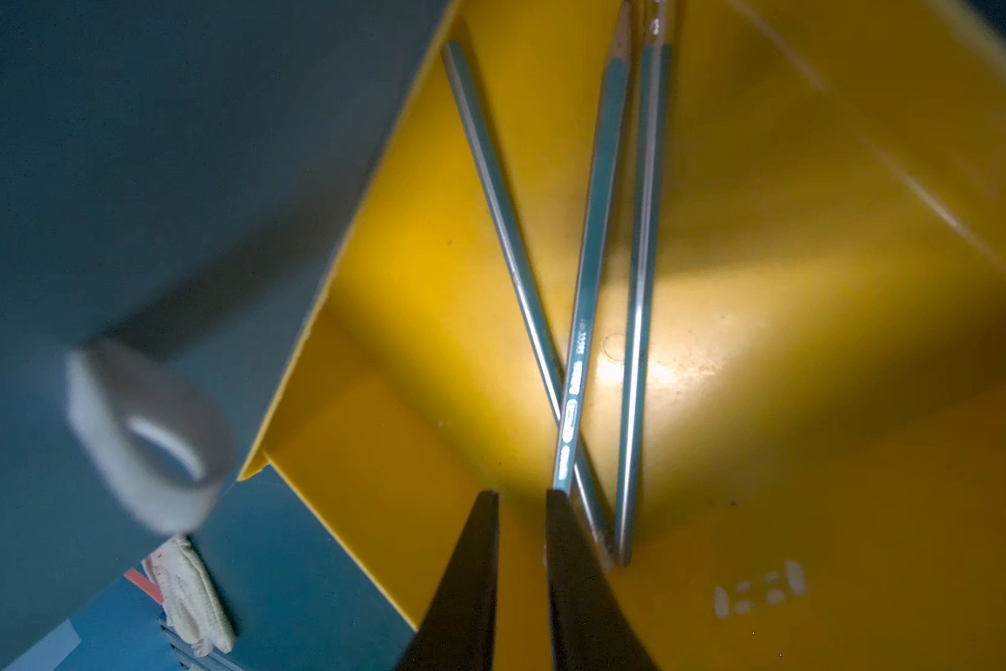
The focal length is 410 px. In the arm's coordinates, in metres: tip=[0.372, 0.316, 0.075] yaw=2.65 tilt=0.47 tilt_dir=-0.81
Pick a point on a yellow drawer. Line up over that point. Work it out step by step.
Yellow drawer: at (871, 508)
Going straight down, the gripper lands at: (601, 400)
Error right in the picture ≈ 0.073 m
Error up in the picture ≈ -0.002 m
Picture right, in the arm's axes = (cos(yaw), sin(yaw)) = (cos(2.65), sin(2.65)) = (-0.882, 0.472)
Picture up, in the arm's axes = (-sin(yaw), cos(yaw)) = (-0.472, -0.882)
Move = error right × picture right + error up × picture up = 0.073 × (-0.882, 0.472) + (-0.002) × (-0.472, -0.882) = (-0.063, 0.036) m
Target = tip + move = (0.372, 0.316) + (-0.063, 0.036) = (0.309, 0.352) m
Length of the move = √((-0.063)² + 0.036²) = 0.073 m
Lined up already (within 0.02 m)? 0.073 ≥ 0.02, so no
